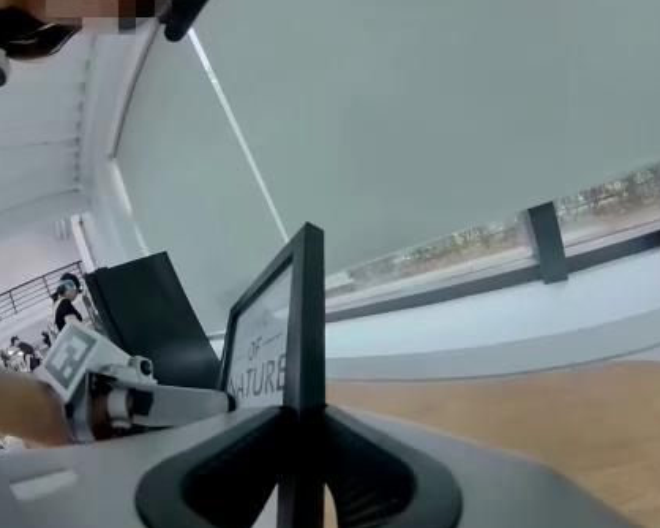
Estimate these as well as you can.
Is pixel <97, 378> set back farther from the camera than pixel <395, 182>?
no
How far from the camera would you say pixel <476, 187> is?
The depth is 58.0 centimeters.
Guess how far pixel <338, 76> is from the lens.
Depth: 65.5 centimeters.
